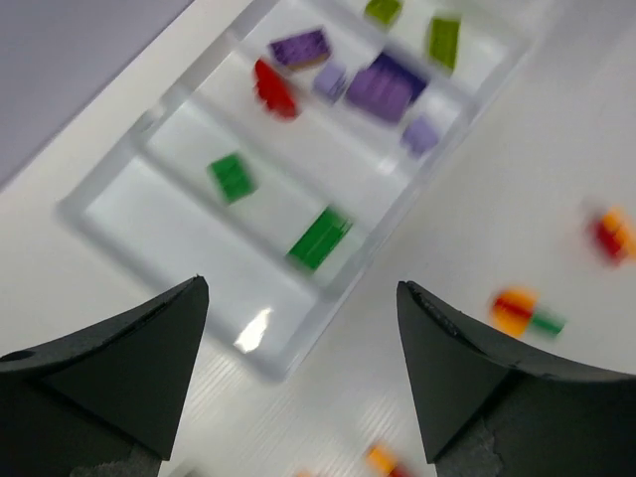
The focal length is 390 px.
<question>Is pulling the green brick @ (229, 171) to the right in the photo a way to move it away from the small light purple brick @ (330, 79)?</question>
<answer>No</answer>
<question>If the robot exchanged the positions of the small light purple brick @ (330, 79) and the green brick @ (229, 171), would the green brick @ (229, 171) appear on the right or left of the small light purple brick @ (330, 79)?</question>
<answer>Right</answer>
